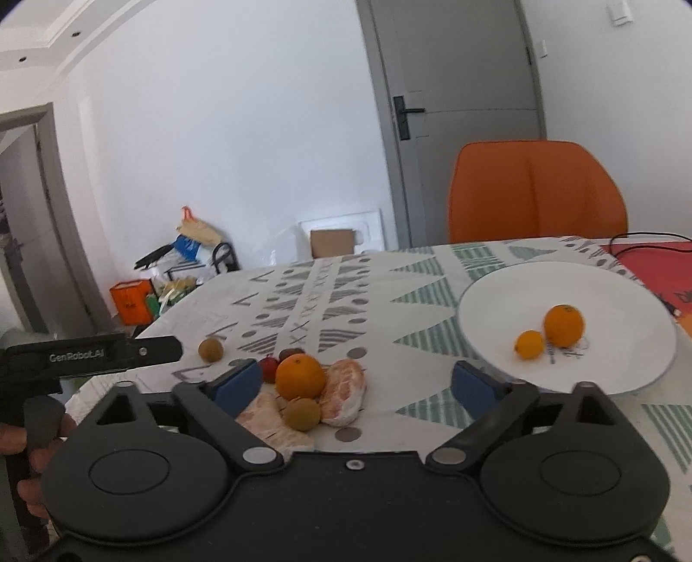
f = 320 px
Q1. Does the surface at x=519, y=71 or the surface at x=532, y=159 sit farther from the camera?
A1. The surface at x=519, y=71.

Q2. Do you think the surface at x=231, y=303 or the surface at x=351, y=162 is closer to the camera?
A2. The surface at x=231, y=303.

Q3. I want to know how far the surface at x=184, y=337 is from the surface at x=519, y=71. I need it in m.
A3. 1.80 metres.

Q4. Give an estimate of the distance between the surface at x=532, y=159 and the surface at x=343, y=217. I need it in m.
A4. 1.16 metres.

